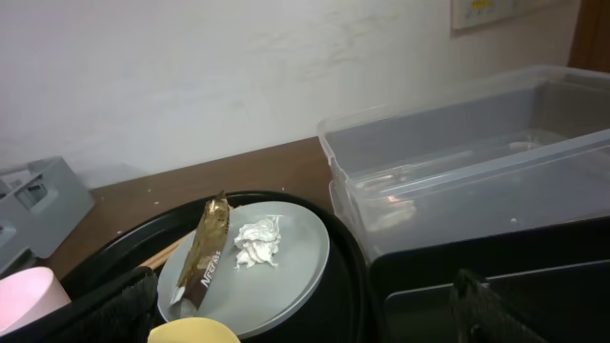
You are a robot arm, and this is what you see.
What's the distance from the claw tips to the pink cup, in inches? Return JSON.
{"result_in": 11.7}
